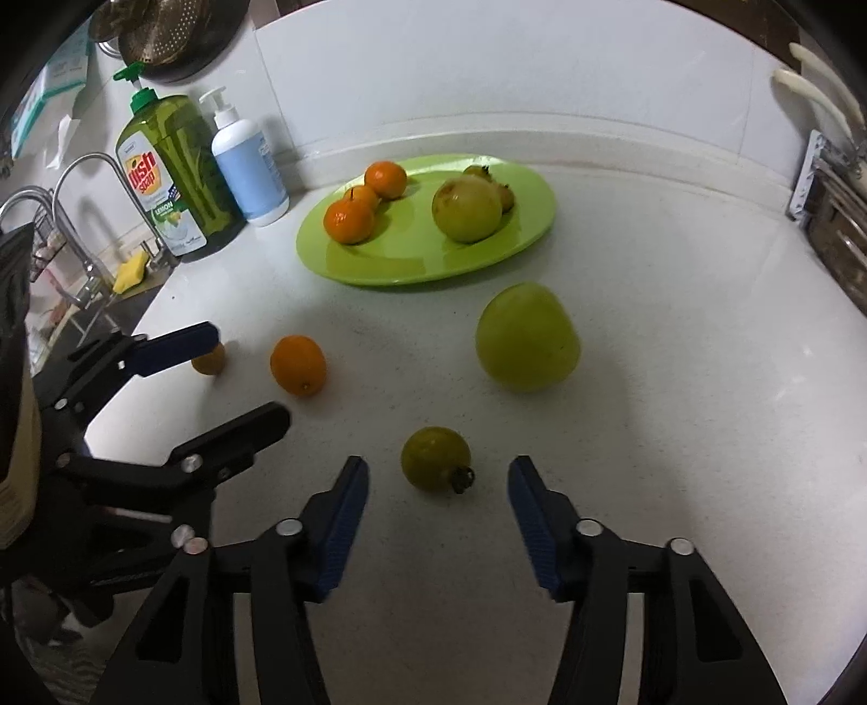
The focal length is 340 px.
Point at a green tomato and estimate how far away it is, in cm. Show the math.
Position in the image: (434, 459)
Opposite edges: (401, 456), (470, 462)
Size in the image = √((470 − 401)² + (462 − 456)²) = 69 px
Physical size ≈ 2.8 cm
Depth = focal length × physical size / size in the image = 340 × 2.8 / 69 = 13.8 cm
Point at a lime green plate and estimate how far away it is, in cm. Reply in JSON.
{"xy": [407, 250], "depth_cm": 23.7}
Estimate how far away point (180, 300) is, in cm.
28.1
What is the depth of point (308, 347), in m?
0.17
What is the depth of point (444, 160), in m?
0.31
